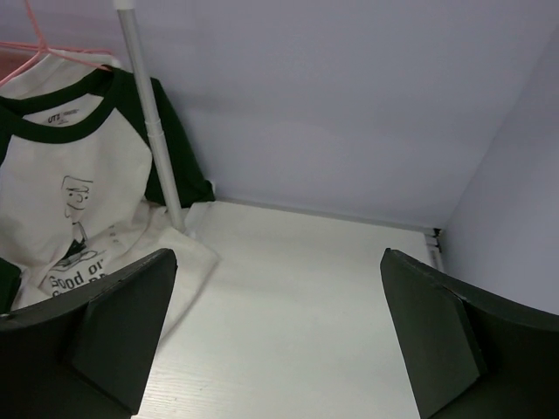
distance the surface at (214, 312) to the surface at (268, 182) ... 32 centimeters
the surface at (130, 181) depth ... 65 centimeters
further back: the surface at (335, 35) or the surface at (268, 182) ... the surface at (268, 182)
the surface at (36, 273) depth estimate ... 57 centimeters
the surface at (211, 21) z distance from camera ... 59 centimeters
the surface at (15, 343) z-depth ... 6 centimeters
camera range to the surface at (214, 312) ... 59 centimeters
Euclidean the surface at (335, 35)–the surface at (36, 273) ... 64 centimeters
